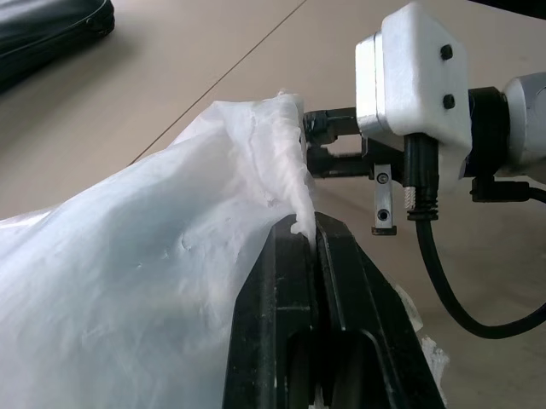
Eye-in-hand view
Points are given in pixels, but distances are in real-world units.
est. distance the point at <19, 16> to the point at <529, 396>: 45.0 cm
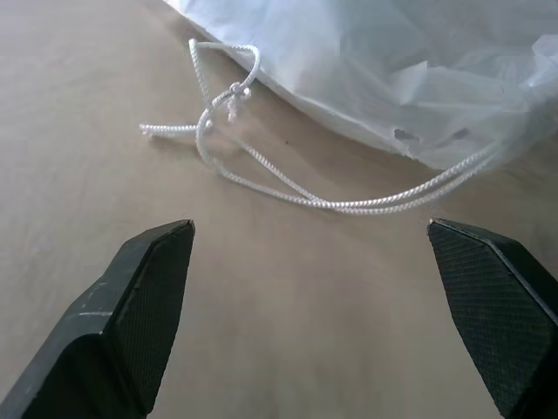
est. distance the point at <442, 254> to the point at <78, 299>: 9.0 cm
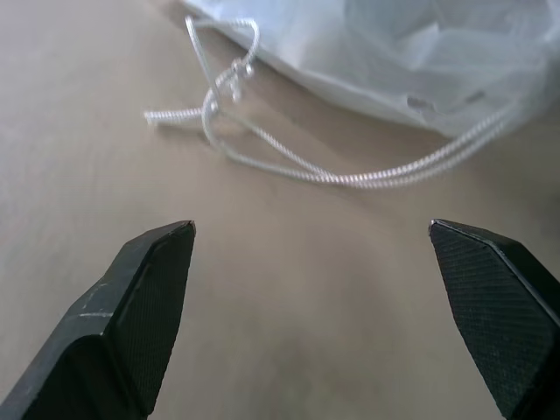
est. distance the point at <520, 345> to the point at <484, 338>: 1.1 cm
